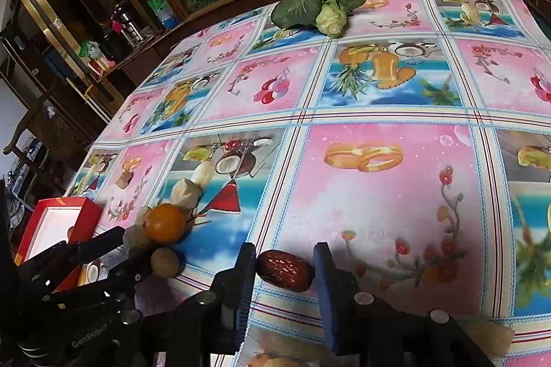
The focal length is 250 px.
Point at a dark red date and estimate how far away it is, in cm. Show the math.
Position in the image: (286, 270)
Edge pixels: (278, 287), (290, 253)
Size in pixels = √((290 − 278)² + (287 − 253)²) = 36 px
Physical size ≈ 1.7 cm
Distance from the camera = focal length × physical size ÷ size in pixels = 250 × 1.7 ÷ 36 = 11.8 cm
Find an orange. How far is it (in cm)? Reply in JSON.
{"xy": [165, 223], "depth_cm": 16.9}
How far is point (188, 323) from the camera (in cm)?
6.3
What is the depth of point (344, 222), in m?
0.142
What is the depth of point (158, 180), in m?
0.241
